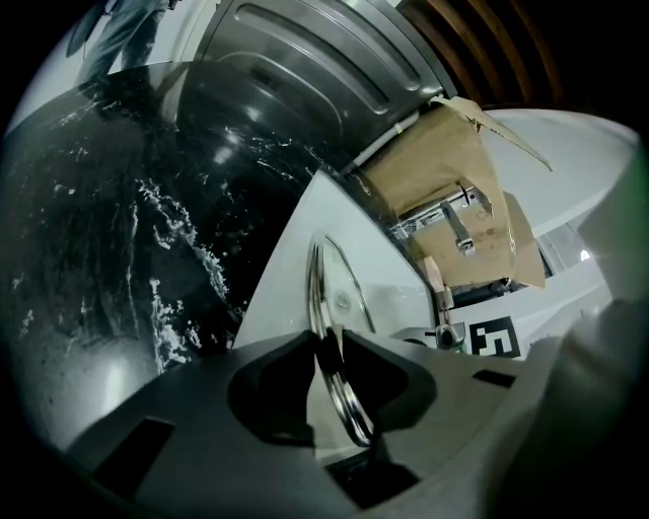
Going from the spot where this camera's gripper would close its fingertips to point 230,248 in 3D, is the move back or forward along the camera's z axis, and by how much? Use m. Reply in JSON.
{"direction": "back", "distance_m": 0.040}

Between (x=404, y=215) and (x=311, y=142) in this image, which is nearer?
(x=311, y=142)

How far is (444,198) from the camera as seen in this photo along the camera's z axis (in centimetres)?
24.1

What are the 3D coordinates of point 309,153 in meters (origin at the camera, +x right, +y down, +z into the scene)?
(-0.019, -0.127, 0.164)

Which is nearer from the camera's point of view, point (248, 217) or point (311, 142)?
point (248, 217)

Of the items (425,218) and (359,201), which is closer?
(359,201)

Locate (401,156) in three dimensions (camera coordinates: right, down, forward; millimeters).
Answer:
(180, -243, 304)

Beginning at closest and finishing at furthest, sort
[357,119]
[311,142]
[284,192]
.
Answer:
[284,192] → [311,142] → [357,119]

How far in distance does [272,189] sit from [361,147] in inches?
14.73

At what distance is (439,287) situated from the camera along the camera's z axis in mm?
387

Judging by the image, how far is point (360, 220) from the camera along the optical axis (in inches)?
10.13

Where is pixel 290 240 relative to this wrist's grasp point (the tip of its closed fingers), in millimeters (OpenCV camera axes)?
(-60, -79, 111)

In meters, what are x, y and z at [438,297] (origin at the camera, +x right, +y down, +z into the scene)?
(0.337, 0.118, 0.389)

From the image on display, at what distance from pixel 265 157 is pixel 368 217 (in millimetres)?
186

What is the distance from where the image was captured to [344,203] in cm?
24.0

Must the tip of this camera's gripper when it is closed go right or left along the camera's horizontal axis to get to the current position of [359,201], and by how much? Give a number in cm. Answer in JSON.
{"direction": "right", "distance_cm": 4.5}

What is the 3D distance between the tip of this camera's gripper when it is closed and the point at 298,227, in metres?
0.177

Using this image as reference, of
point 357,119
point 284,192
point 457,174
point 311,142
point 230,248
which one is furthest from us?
point 357,119

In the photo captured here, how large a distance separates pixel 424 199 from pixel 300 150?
28.1 cm

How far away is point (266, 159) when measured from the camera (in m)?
0.110

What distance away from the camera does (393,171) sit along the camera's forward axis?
12.57 inches

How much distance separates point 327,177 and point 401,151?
0.813 feet

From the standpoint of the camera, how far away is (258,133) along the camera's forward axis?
0.376 feet

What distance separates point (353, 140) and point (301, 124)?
0.206 metres

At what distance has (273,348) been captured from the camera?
69 mm

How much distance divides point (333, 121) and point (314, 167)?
0.877 ft

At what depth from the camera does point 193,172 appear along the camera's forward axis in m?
0.065
